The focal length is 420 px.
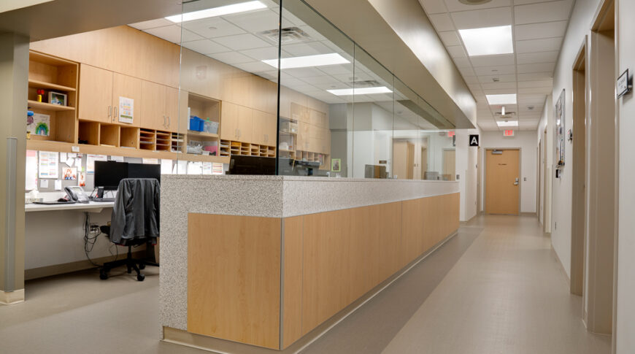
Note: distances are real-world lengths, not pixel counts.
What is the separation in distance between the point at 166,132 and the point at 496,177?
1216 centimetres

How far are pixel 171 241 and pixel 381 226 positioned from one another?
6.37 feet

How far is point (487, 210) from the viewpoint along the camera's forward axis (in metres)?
14.8

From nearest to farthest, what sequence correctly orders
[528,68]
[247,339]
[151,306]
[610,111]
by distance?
[247,339]
[610,111]
[151,306]
[528,68]

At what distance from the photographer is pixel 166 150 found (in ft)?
18.7

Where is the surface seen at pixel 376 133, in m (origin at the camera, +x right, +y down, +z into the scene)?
(0.57, -0.42, 4.12)

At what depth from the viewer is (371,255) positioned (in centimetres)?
365

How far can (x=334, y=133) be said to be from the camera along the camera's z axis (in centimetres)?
330

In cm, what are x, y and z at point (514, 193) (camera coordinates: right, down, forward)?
(671, 57, 1448)

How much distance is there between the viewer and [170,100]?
576cm

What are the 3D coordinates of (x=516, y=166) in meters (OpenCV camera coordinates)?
(6.79, -0.37, 14.49)

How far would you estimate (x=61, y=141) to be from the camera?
463 cm

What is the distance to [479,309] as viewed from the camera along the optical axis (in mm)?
3457

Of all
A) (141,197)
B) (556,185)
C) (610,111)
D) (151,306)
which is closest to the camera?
(610,111)

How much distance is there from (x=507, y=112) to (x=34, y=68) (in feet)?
32.6

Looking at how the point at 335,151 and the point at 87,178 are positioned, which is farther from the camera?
the point at 87,178

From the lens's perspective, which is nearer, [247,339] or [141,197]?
[247,339]

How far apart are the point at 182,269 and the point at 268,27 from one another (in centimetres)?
161

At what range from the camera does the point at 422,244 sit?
5.59 m

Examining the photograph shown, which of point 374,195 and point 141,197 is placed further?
point 141,197

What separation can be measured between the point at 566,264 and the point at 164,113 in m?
5.17

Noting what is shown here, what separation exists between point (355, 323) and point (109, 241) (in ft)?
11.6

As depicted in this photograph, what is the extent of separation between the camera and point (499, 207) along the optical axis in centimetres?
1466
